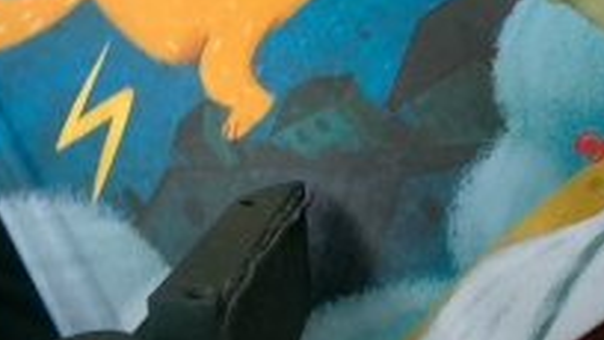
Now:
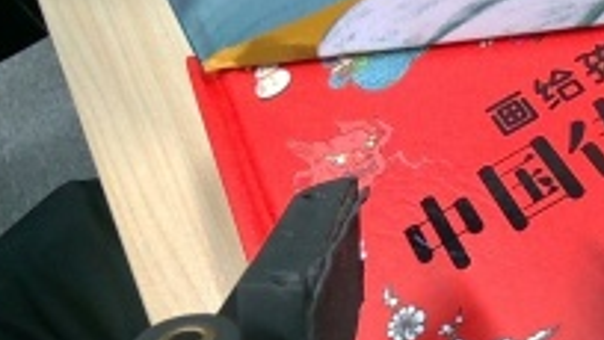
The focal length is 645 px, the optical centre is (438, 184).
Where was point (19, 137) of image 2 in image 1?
hidden
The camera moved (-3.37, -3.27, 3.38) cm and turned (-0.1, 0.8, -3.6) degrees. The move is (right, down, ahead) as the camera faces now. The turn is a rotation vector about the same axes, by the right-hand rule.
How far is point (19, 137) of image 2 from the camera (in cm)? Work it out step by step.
In image 1: hidden, so can't triangulate
Depth by eye: about 124.4 cm
